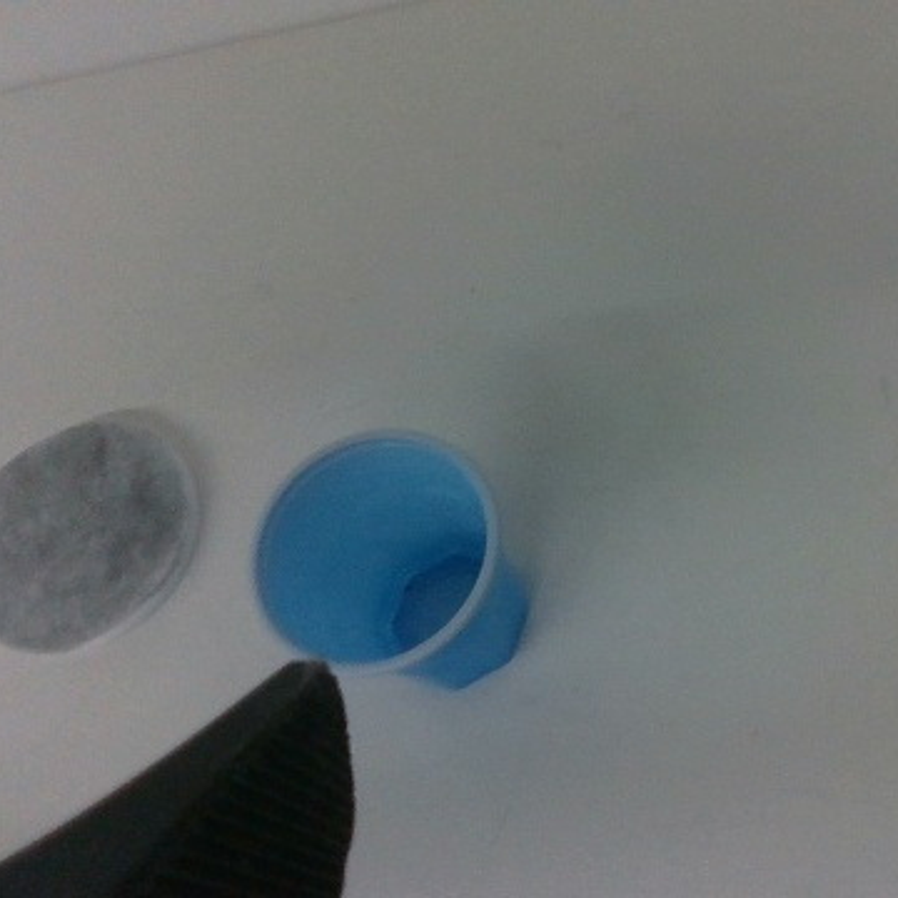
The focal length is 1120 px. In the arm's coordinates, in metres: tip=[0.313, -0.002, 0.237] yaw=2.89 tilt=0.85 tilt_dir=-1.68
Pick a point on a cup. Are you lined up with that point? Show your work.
Cup: pixel (392, 562)
Spot straight below the gripper: below the picture
Gap right in the picture ≈ -0.115 m
Gap up in the picture ≈ 0.114 m
Picture right, in the arm's axes = (cos(yaw), sin(yaw)) = (cos(2.89), sin(2.89)) = (-0.969, 0.249)
Picture up, in the arm's axes = (-sin(yaw), cos(yaw)) = (-0.249, -0.969)
Move = gap right * picture right + gap up * picture up = -0.115 * (-0.969, 0.249) + 0.114 * (-0.249, -0.969) = (0.083, -0.139) m
Goal = tip + move = (0.313, -0.002) + (0.083, -0.139) = (0.396, -0.141) m
Distance to move = sqrt(0.083^2 + (-0.139)^2) = 0.162 m
Lined up (within 0.02 m)? 0.162 >= 0.02, so no
